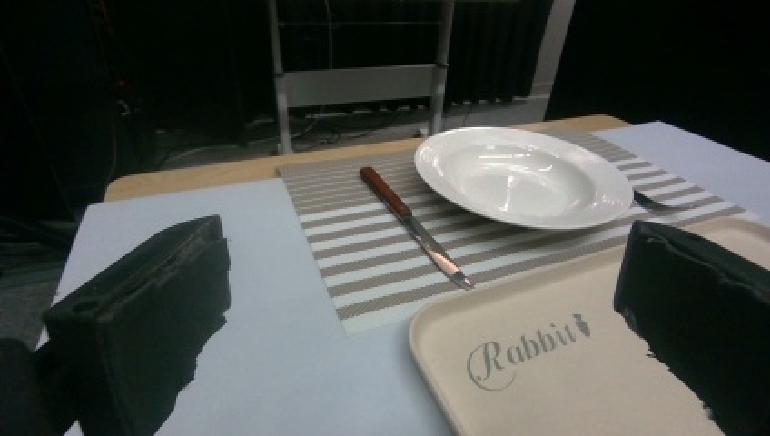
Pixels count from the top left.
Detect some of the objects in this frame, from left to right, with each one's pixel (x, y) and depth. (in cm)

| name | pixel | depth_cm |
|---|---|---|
| striped placemat | [375, 275] | 31.3 |
| knife with wooden handle | [442, 260] | 32.6 |
| white plate | [534, 180] | 43.9 |
| beige tray | [545, 351] | 25.5 |
| metal fork | [652, 206] | 41.8 |

